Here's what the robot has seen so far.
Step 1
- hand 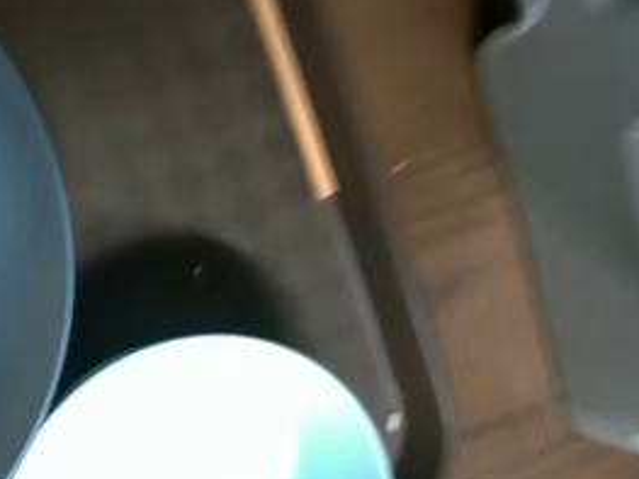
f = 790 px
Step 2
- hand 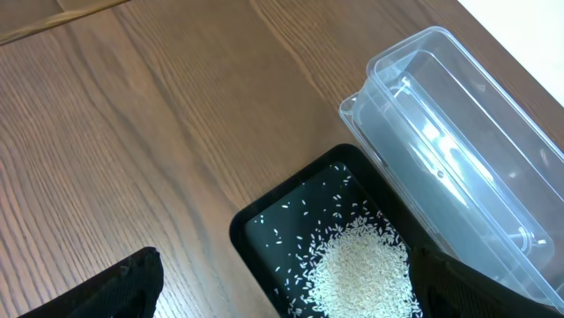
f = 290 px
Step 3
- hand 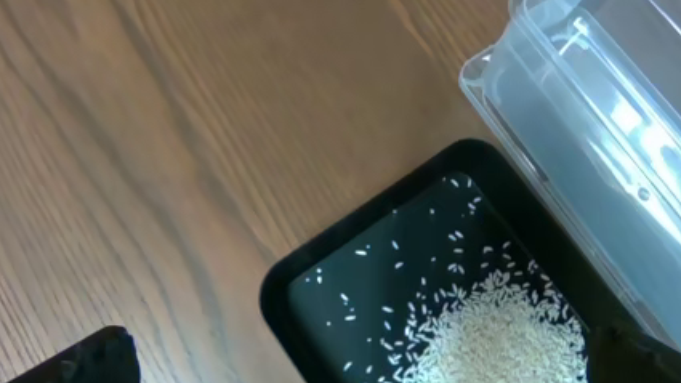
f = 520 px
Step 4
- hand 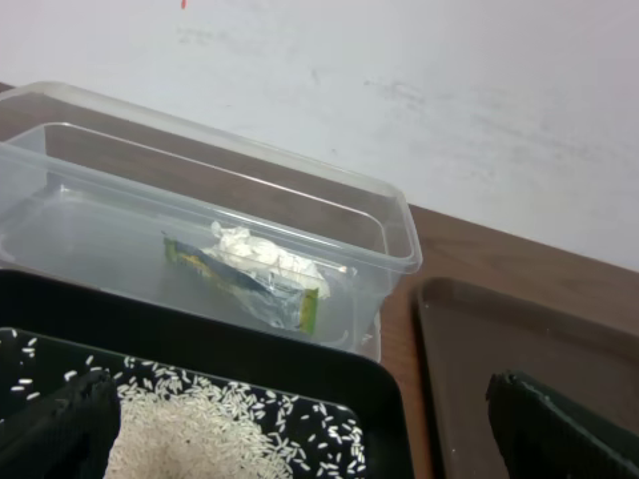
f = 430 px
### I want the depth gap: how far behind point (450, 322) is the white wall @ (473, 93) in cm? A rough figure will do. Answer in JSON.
{"answer_cm": 14}

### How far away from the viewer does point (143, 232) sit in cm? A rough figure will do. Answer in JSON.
{"answer_cm": 28}

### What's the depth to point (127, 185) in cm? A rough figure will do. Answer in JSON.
{"answer_cm": 26}

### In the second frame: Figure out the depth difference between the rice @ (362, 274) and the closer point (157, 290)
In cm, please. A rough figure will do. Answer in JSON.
{"answer_cm": 24}

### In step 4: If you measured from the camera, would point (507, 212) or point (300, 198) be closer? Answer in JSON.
{"answer": "point (300, 198)"}

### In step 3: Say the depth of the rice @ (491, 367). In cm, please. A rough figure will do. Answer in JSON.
{"answer_cm": 34}

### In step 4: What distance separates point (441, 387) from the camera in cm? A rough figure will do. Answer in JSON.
{"answer_cm": 33}

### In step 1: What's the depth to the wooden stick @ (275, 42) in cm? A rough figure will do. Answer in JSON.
{"answer_cm": 27}

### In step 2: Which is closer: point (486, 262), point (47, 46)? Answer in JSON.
{"answer": "point (486, 262)"}

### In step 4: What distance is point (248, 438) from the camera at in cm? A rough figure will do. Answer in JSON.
{"answer_cm": 25}

